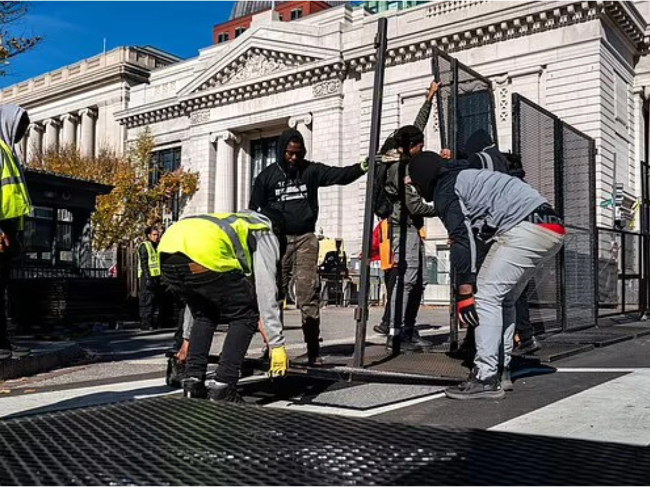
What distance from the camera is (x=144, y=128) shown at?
47931mm

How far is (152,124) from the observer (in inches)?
1865

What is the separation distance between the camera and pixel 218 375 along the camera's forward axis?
14.1 feet

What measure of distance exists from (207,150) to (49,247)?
105 feet

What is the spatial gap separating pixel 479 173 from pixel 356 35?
107ft

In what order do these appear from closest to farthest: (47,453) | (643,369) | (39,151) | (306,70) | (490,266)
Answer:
(47,453) < (490,266) < (643,369) < (306,70) < (39,151)

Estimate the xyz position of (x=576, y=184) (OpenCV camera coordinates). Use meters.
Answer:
(3.28, -0.77, 9.08)

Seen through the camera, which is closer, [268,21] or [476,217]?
[476,217]

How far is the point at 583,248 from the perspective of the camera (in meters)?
9.26

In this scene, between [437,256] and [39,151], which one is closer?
[437,256]

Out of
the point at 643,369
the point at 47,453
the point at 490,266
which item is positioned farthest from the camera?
the point at 643,369

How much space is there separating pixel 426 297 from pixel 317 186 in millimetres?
19972

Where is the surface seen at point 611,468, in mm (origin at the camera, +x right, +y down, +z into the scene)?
(978, 769, 2384)

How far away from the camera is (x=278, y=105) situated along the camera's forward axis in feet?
129

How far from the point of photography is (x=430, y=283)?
26122 millimetres

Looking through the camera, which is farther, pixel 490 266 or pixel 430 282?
pixel 430 282

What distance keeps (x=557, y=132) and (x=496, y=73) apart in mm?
23180

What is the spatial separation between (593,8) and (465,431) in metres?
28.6

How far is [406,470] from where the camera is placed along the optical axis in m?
2.38

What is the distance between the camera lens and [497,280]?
4609 mm

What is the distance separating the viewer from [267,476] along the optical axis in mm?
2326

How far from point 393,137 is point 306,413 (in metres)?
3.42

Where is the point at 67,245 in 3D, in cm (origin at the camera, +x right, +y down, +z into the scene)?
(-445, 3, 1206)
